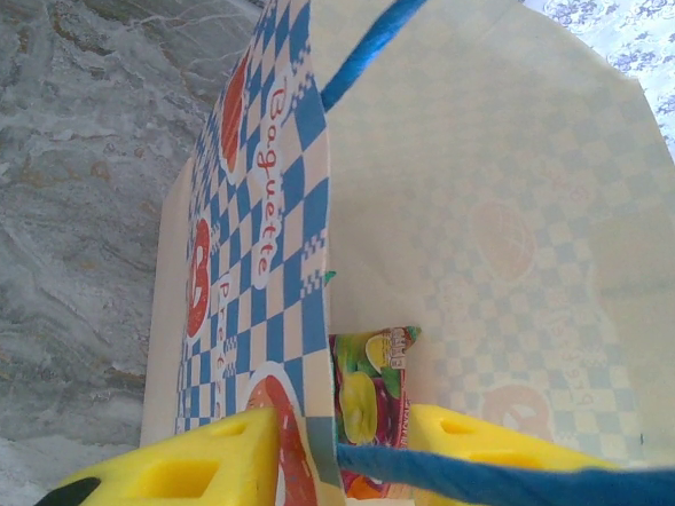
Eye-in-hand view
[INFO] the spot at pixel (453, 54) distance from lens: 195 millimeters
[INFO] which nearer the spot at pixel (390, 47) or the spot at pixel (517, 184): The spot at pixel (390, 47)
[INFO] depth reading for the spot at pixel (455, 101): 225 millimeters
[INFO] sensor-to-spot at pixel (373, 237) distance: 373 millimeters
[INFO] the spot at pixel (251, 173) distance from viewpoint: 136 millimeters
